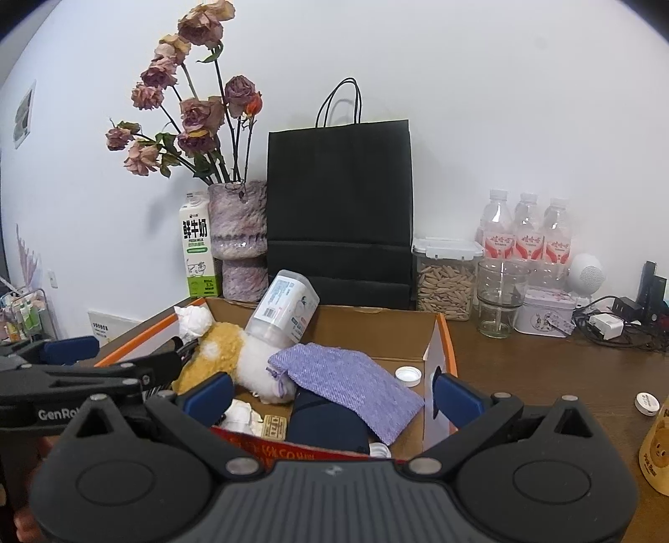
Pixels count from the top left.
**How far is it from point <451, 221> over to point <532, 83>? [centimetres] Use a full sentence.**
As the crow flies, point <451, 221> to point <532, 83> is 34.8 cm.

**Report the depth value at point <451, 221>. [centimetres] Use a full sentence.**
Point <451, 221> has a depth from the camera of 55.1 cm.

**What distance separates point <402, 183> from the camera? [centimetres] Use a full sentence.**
From the viewpoint of this photo, point <402, 183> is 44.1 cm away.

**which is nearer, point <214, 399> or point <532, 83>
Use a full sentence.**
Checking point <214, 399> against point <532, 83>, the one with less depth is point <214, 399>.

